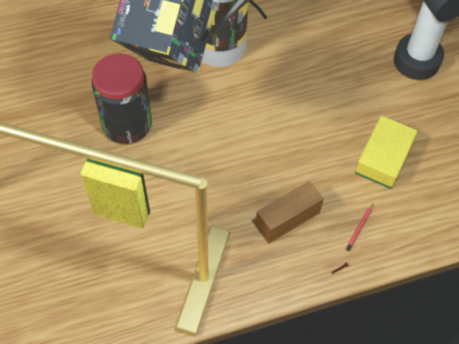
Measure the block at (289, 211) to the sponge at (386, 152), straight line. Report lengths in inches. Leave out the unit.

7.2

does the jar at (122, 98) sit further than 25 inches away from the lens
(Y/N)

Y.

Say the depth of the sponge at (386, 152). Report lengths in inches. Leave out the unit.

44.1

Need depth of point (149, 201) from the camera. Report lengths in inches. Leave out the unit.

43.9

What distance is the block at (289, 211) from the camera at? Report lengths in inches. Leave out the unit.

41.7

How far away from the viewer does point (424, 44) sit? Report lengths in inches. Leave out the unit.

46.3

100 inches: is point (53, 193) farther than that from the camera? (Y/N)

N.

